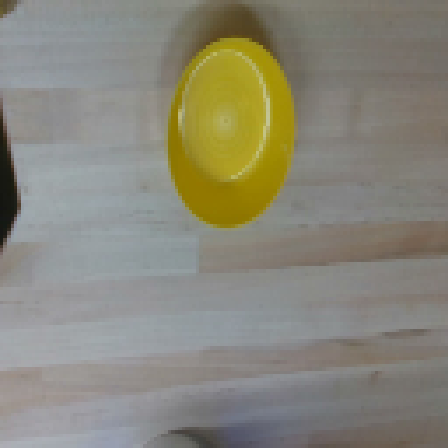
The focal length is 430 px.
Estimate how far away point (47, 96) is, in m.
0.369
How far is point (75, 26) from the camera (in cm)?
35.7
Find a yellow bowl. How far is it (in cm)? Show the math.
Position in the image: (232, 131)
Opposite edges: (169, 133), (292, 133)
Size in the image = 292 - 169 = 123 px
Actual size ≈ 11.1 cm
Depth = focal length · actual size / size in the image = 430 · 11.1 / 123 = 38.8 cm
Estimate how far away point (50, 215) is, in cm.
40.3
